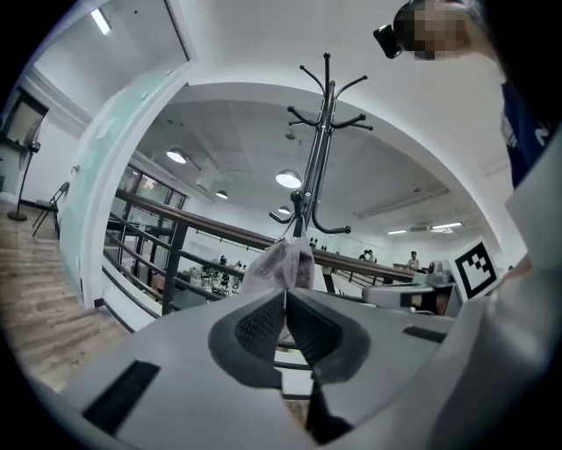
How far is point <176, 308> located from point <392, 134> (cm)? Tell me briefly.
The 3D distance between point <176, 308> and point <392, 134> comes to 219.1 centimeters.
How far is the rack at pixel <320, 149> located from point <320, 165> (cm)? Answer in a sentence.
The 3D distance between the rack at pixel <320, 149> and point <320, 165> comes to 5.6 centimeters.
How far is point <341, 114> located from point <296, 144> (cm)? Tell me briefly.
The 3D distance between point <341, 114> and point <296, 144> comes to 211.5 centimeters.
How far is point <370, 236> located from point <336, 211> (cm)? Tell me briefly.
The 3D distance between point <370, 236> and point <336, 211> comes to 214.7 centimeters.
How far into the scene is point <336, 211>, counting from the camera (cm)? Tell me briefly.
From the lens, point <336, 211> is about 540.6 centimeters away.
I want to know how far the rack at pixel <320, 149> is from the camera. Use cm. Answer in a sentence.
The distance between the camera and the rack at pixel <320, 149> comes out to 36.6 centimeters.
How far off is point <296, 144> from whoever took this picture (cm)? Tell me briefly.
Point <296, 144> sits 283.5 centimeters from the camera.
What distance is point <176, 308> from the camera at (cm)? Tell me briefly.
Point <176, 308> lies at roughly 61.1 centimeters from the camera.
